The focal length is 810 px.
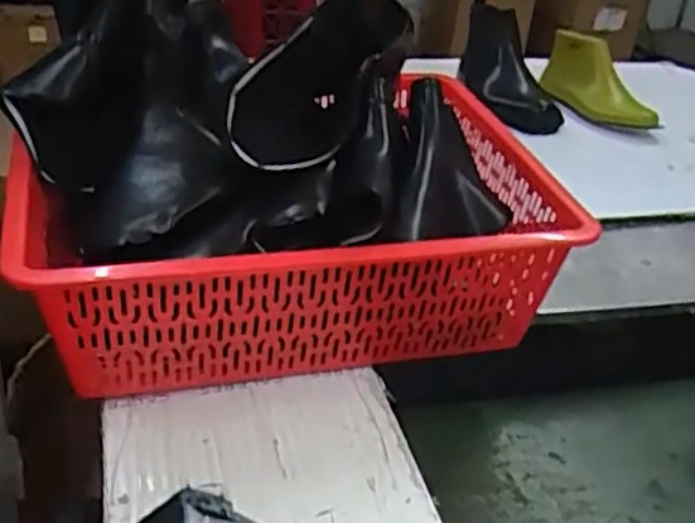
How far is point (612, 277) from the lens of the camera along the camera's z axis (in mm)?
927

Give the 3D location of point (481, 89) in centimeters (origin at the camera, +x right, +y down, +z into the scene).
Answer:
(21.5, -27.7, 130.4)

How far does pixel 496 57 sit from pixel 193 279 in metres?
0.843

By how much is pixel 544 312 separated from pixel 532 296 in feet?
0.464

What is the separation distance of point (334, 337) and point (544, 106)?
72.9 cm

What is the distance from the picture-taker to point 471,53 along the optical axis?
1.364 m

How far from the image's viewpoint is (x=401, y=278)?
2.127 ft

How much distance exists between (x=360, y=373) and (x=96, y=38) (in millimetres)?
369

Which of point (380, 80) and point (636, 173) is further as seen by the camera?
point (636, 173)

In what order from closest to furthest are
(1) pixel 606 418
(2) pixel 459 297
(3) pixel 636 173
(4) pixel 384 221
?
(4) pixel 384 221, (2) pixel 459 297, (1) pixel 606 418, (3) pixel 636 173

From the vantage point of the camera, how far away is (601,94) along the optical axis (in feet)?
4.282

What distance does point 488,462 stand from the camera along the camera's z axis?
0.698 metres

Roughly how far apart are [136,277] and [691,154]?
0.971 meters

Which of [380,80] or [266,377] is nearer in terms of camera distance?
[266,377]

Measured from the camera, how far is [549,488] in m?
0.678

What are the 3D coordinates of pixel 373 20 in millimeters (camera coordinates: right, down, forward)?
(24, -220, 746)

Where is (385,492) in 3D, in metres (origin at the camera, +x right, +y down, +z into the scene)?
(0.028, 0.173, 0.603)

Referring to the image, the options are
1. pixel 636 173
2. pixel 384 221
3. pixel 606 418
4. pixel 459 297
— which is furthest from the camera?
pixel 636 173

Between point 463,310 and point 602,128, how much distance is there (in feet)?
2.311

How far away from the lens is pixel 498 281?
69.0cm

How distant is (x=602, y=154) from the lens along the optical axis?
1.240 meters

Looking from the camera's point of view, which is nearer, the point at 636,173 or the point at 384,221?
the point at 384,221

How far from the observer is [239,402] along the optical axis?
2.228 feet
